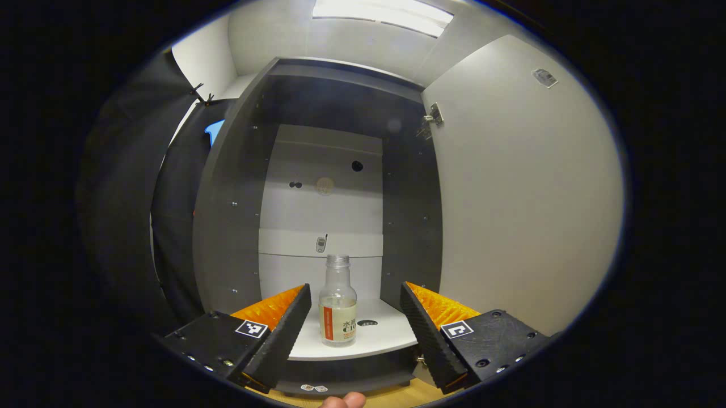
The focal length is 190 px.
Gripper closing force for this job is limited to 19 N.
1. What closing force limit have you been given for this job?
19 N
2. The bottle near (338, 303) is it farther from camera than the pale shelf near (392, 331)?
no
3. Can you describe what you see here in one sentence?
Through a fisheye view, my two gripper jaws are on either side of a clear labelled bottle standing on a white surface in an open dark grey cabinet with a pale door.
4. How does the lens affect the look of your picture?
Fisheye distortion with dark edges
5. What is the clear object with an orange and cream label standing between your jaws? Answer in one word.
Bottle
6. Taking pixel (411, 207) as the reference, how far behind it is pixel (384, 236) in depth? Answer in a sentence.
That's about 4.4 inches.
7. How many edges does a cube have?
Twelve edges
8. Which is further into the scene, pixel (394, 74) or pixel (292, 123)? Tell me briefly.
Looks like pixel (292, 123).
